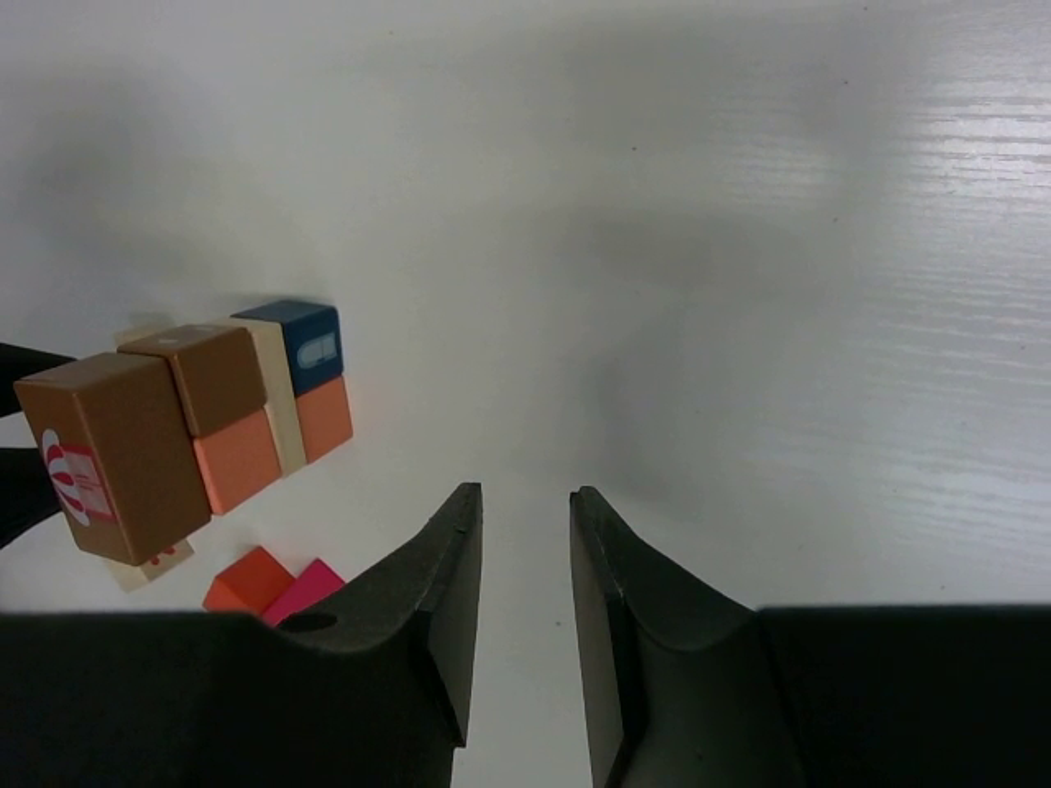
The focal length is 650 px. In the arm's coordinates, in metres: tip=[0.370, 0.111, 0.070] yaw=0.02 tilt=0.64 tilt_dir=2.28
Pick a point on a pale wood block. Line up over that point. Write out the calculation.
Pale wood block: pixel (268, 337)
Where the gripper would land: (632, 382)
Gap right in the image ≈ -0.124 m
Gap up in the image ≈ 0.011 m
Image right, in the arm's axes = (cos(yaw), sin(yaw)) = (cos(0.02), sin(0.02)) = (1.000, 0.020)
Image up, in the arm's axes = (-sin(yaw), cos(yaw)) = (-0.020, 1.000)
Move = gap right * image right + gap up * image up = -0.124 * (1.000, 0.020) + 0.011 * (-0.020, 1.000) = (-0.124, 0.009) m
Target = tip + move = (0.370, 0.111) + (-0.124, 0.009) = (0.246, 0.120) m
Distance to move = sqrt((-0.124)^2 + 0.009^2) = 0.124 m
Lined up to begin with (within 0.02 m)? 0.124 >= 0.02, so no
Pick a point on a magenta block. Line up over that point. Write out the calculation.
Magenta block: pixel (312, 586)
Where the gripper would land: (632, 382)
Gap right in the image ≈ -0.155 m
Gap up in the image ≈ -0.129 m
Image right, in the arm's axes = (cos(yaw), sin(yaw)) = (cos(0.02), sin(0.02)) = (1.000, 0.020)
Image up, in the arm's axes = (-sin(yaw), cos(yaw)) = (-0.020, 1.000)
Move = gap right * image right + gap up * image up = -0.155 * (1.000, 0.020) + (-0.129) * (-0.020, 1.000) = (-0.152, -0.132) m
Target = tip + move = (0.370, 0.111) + (-0.152, -0.132) = (0.218, -0.021) m
Distance to move = sqrt((-0.152)^2 + (-0.132)^2) = 0.201 m
Lined up to begin with (within 0.02 m)? 0.201 >= 0.02, so no
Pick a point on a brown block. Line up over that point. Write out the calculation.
Brown block: pixel (104, 414)
Where the gripper would land: (632, 382)
Gap right in the image ≈ -0.126 m
Gap up in the image ≈ 0.004 m
Image right, in the arm's axes = (cos(yaw), sin(yaw)) = (cos(0.02), sin(0.02)) = (1.000, 0.020)
Image up, in the arm's axes = (-sin(yaw), cos(yaw)) = (-0.020, 1.000)
Move = gap right * image right + gap up * image up = -0.126 * (1.000, 0.020) + 0.004 * (-0.020, 1.000) = (-0.126, 0.001) m
Target = tip + move = (0.370, 0.111) + (-0.126, 0.001) = (0.244, 0.112) m
Distance to move = sqrt((-0.126)^2 + 0.001^2) = 0.126 m
Lined up to begin with (within 0.02 m)? 0.126 >= 0.02, so no
